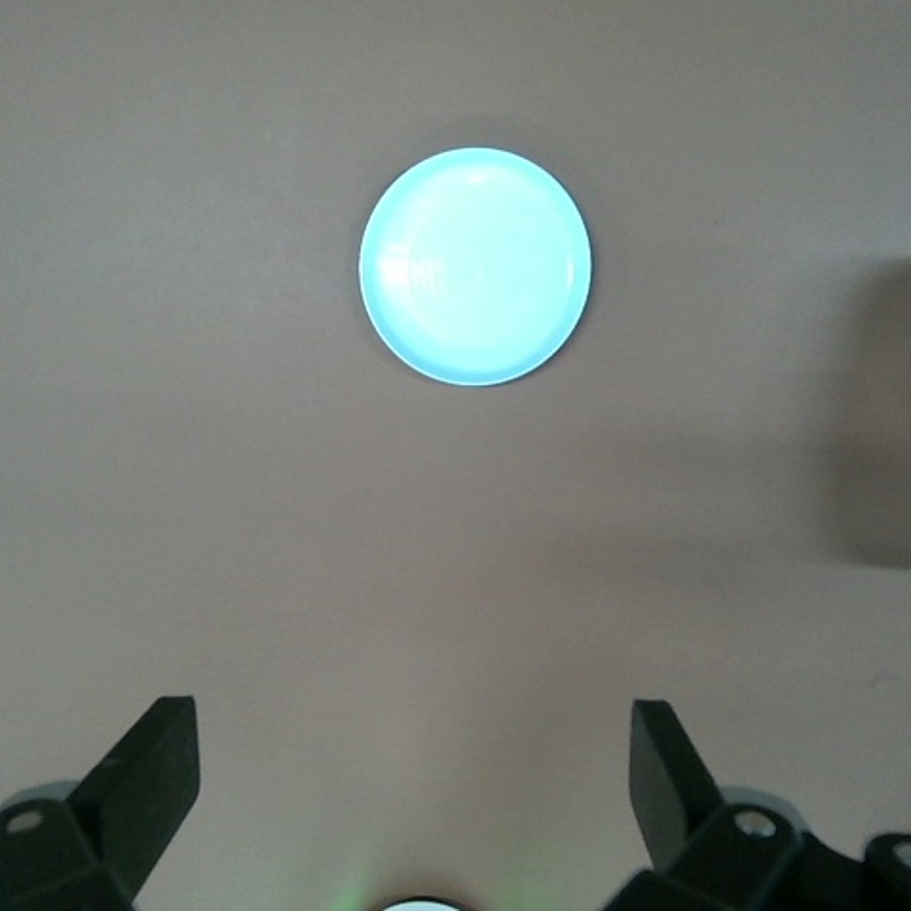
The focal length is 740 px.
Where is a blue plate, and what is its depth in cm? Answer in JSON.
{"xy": [477, 260], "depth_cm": 59.6}
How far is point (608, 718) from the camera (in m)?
0.670
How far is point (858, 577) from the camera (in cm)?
63.4
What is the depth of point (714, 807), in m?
0.114
